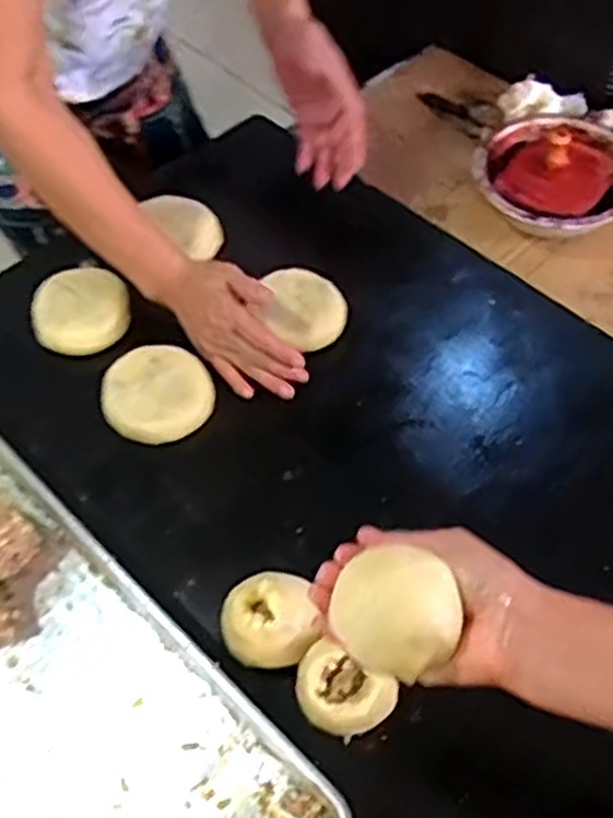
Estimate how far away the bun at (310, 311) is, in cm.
79.2
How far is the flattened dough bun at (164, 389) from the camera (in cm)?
74.7
